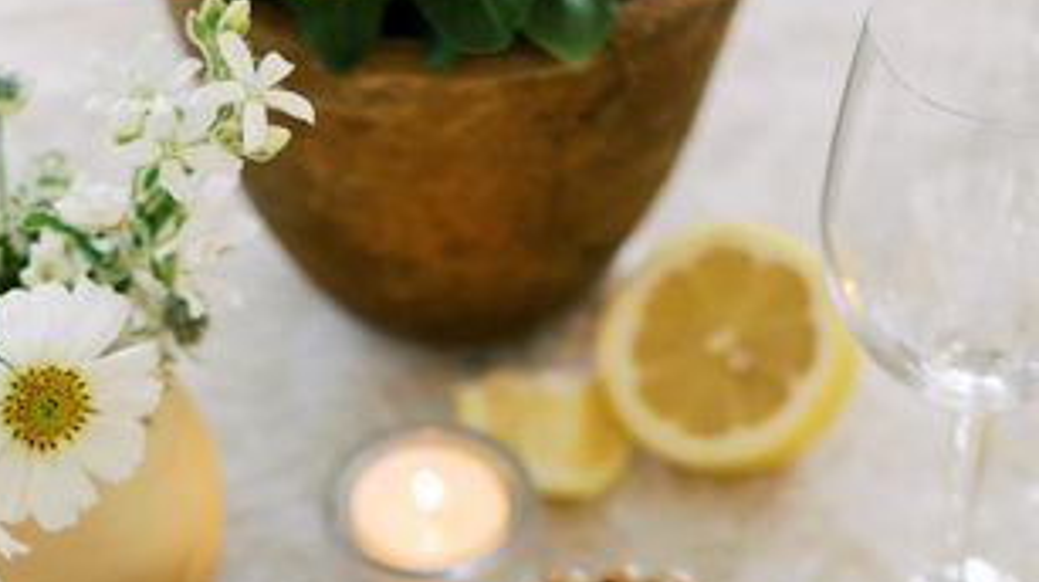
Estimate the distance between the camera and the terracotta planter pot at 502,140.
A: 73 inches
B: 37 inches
B

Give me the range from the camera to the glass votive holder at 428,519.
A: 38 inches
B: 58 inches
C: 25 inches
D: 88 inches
A

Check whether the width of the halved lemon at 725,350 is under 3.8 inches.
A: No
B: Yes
B

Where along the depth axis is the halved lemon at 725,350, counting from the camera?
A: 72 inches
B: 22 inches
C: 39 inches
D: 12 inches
C

